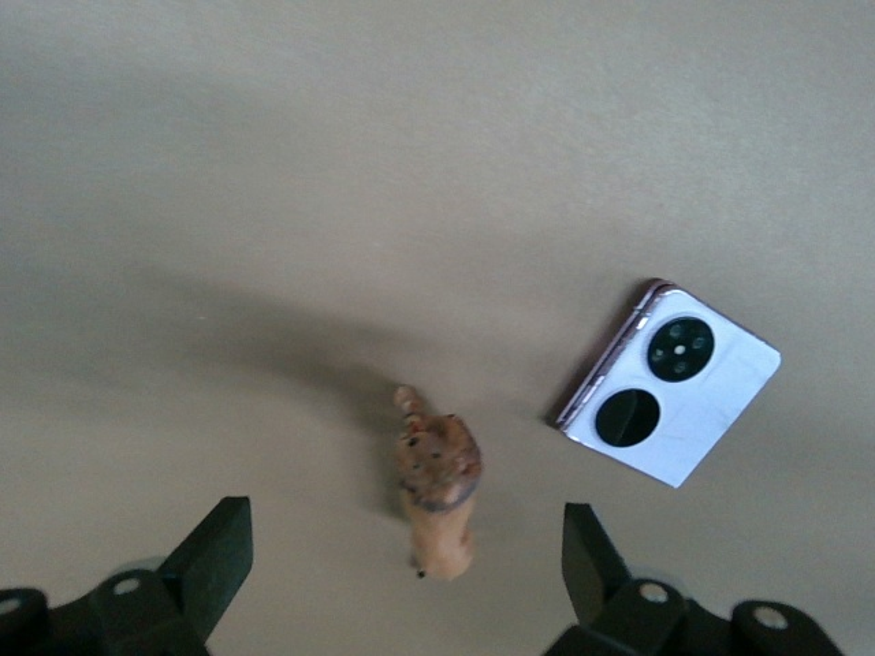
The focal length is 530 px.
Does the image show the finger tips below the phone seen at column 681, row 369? yes
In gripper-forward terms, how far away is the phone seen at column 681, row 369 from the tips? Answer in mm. 78 millimetres
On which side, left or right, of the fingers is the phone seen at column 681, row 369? right
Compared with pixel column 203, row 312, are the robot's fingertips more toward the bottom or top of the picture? bottom
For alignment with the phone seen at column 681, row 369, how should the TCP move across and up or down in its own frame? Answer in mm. right: 119 millimetres, then up: 39 millimetres
